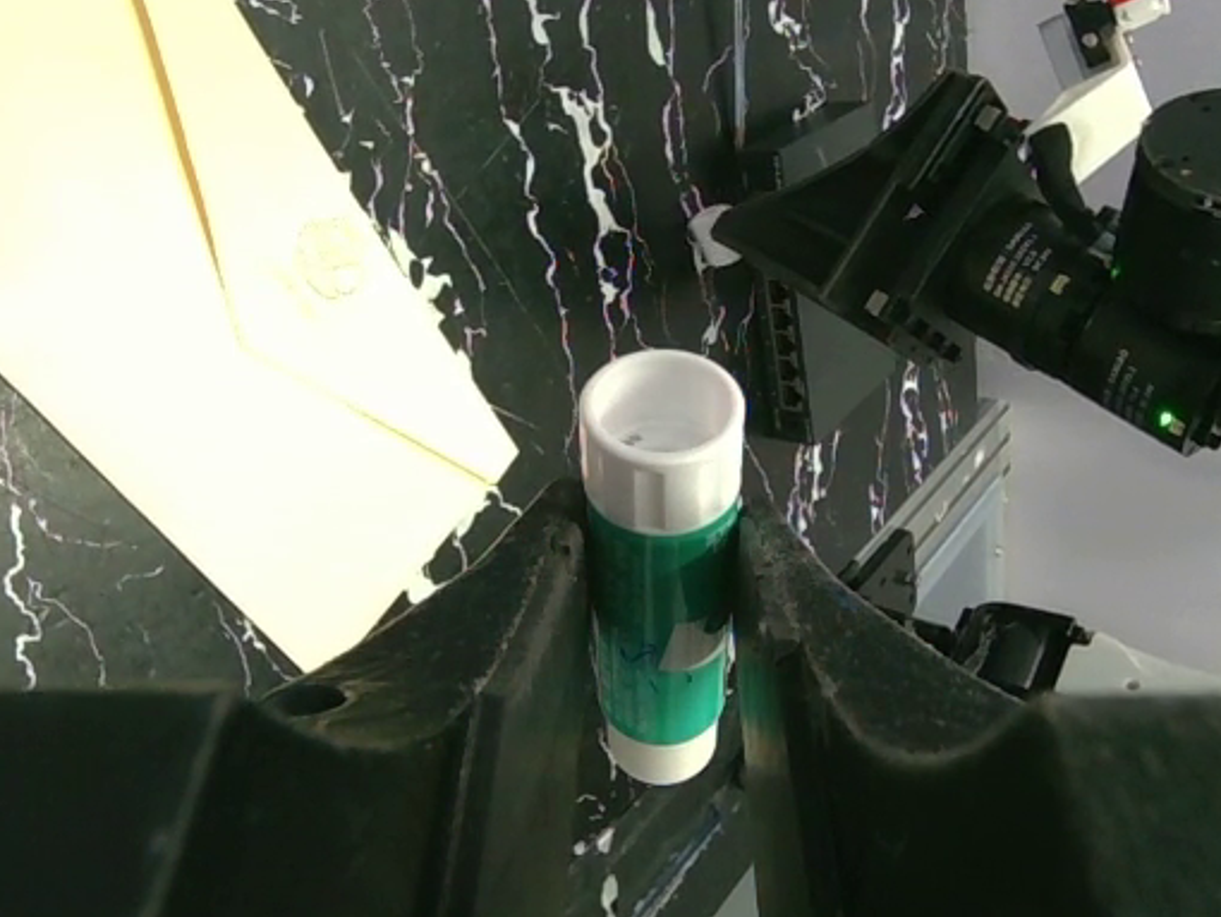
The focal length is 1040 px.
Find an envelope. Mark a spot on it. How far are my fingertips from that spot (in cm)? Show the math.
Where the fingertips would meet: pixel (659, 504), depth ≈ 14.9 cm
Envelope: pixel (89, 254), depth ≈ 26.5 cm
Ahead = object depth - fingertip depth = 26.5 - 14.9 = 11.6 cm
Right of the fingertips ≈ -14.9 cm
Down from the fingertips ≈ -5.0 cm
Total distance = √(ahead² + right² + down²) = √(11.6² + (-14.9)² + (-5.0)²) = 19.5 cm
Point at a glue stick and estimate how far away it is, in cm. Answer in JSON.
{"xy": [657, 623], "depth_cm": 13.1}
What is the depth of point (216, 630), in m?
0.309
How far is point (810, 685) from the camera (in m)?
0.078
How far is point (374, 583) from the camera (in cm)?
35.4
